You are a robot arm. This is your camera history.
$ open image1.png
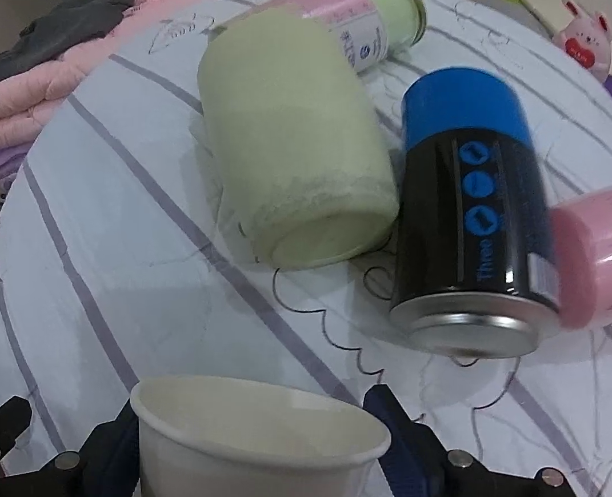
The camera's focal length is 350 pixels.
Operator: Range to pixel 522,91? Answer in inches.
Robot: roughly 8.3 inches
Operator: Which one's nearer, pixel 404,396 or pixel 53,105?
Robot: pixel 404,396
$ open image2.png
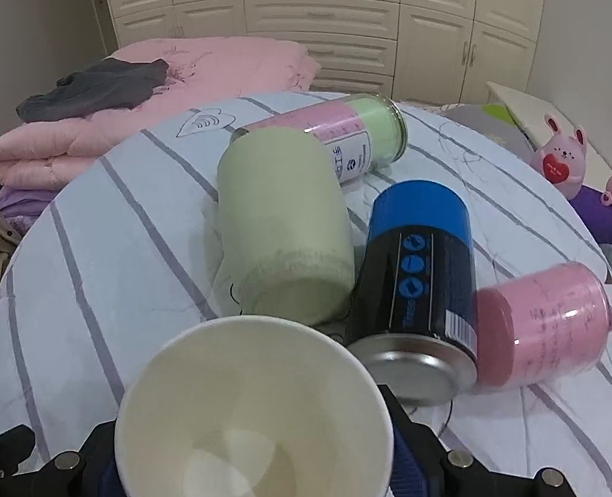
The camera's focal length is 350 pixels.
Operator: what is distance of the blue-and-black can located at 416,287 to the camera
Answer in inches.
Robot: roughly 5.7 inches
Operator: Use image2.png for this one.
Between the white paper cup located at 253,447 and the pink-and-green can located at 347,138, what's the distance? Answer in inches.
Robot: roughly 8.3 inches
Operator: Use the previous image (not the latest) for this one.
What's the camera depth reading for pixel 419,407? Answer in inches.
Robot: roughly 5.1 inches
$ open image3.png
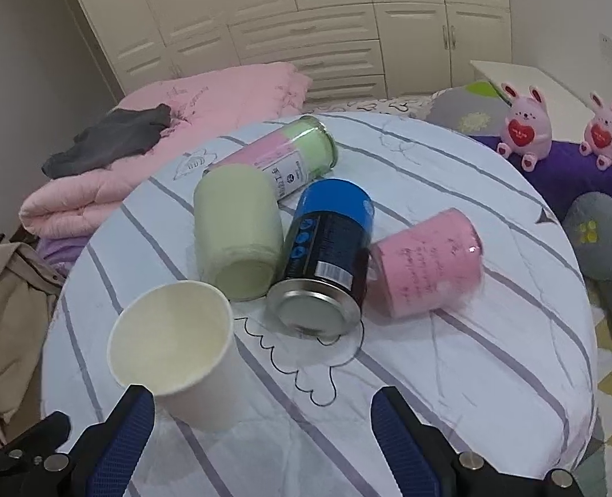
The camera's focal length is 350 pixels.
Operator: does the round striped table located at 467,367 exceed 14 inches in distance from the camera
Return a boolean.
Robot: false
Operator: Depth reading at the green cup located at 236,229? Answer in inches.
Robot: roughly 10.4 inches
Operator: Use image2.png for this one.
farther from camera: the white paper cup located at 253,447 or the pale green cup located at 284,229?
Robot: the pale green cup
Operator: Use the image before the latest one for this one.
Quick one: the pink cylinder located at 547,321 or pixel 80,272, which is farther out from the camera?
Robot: pixel 80,272
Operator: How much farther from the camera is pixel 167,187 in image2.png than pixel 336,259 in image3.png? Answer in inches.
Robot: 2.5 inches
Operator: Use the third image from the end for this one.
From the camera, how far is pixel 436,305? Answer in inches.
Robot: roughly 3.9 inches
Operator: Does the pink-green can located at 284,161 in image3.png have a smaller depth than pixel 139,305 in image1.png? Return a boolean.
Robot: false
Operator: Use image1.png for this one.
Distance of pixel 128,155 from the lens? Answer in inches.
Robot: roughly 8.2 inches
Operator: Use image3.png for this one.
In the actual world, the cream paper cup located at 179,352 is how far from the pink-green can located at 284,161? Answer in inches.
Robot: roughly 8.5 inches
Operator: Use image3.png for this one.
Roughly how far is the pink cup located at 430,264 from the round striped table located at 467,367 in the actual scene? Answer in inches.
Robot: roughly 2.9 inches
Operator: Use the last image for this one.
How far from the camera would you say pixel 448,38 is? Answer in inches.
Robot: roughly 63.4 inches
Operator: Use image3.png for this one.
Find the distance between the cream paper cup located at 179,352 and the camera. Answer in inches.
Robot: roughly 7.8 inches
